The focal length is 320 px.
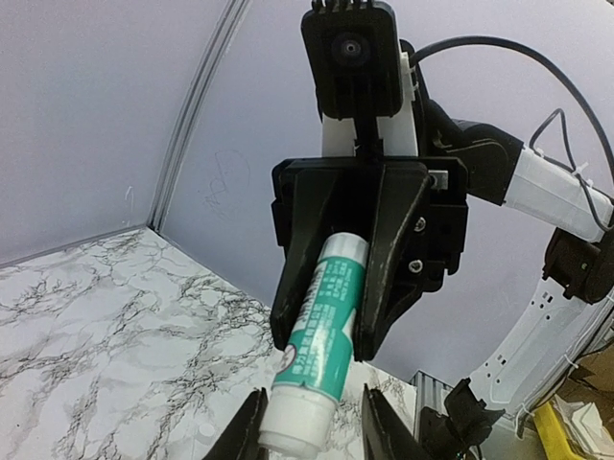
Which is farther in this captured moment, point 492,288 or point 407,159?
point 492,288

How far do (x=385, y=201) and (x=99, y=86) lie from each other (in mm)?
562

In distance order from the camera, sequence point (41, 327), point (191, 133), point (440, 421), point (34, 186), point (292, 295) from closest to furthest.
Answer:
point (292, 295)
point (41, 327)
point (34, 186)
point (440, 421)
point (191, 133)

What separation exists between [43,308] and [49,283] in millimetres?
61

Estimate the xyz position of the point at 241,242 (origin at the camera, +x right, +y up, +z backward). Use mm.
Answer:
(-161, -14, -714)

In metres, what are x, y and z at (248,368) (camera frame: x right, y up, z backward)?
(-0.099, -0.204, -0.468)

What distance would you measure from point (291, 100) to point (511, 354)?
593mm

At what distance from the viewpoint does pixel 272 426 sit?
0.069m

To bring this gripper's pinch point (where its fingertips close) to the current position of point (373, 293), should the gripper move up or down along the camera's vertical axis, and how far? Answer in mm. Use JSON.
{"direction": "up", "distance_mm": 36}

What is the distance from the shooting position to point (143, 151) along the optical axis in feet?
2.046

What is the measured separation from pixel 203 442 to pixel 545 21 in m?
0.895

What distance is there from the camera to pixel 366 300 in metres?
0.095

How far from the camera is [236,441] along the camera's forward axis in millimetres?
66

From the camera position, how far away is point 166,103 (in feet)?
2.013

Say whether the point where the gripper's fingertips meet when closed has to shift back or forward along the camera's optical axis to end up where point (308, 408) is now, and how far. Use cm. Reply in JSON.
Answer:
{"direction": "back", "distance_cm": 2.1}

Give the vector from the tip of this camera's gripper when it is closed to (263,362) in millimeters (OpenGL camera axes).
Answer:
(-81, -150, -398)

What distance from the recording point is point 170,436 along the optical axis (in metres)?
0.304

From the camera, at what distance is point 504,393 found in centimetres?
35.1

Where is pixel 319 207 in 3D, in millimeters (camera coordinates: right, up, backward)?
(3, 12, -129)

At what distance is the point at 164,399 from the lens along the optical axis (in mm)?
348

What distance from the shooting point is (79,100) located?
410 millimetres

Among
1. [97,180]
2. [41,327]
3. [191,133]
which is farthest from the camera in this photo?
[191,133]

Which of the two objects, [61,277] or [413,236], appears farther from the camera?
[61,277]

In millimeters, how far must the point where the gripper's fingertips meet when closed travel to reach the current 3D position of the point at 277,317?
31

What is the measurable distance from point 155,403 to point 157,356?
0.083 m

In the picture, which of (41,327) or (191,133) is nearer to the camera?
(41,327)

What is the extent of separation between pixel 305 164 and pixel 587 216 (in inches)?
11.59
